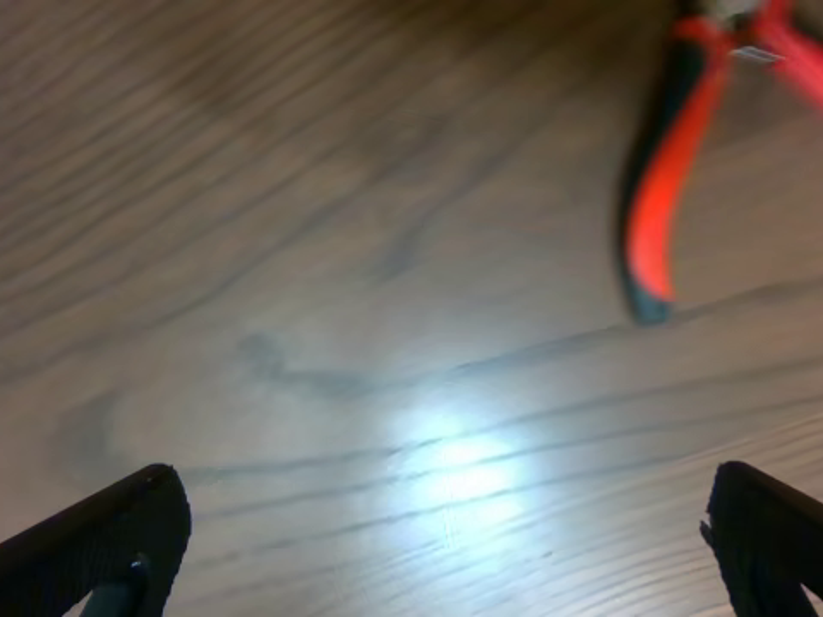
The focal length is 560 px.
- How far should the end effector advance along its axis to be level with the pliers located at column 722, row 31?
- 83 mm.
- How far should the hand move laterally to line up with the pliers located at column 722, row 31?
- Right: 71 mm.
- As the gripper's camera sees it, which way, up or down, to aim at the pliers located at column 722, row 31?
- Up.
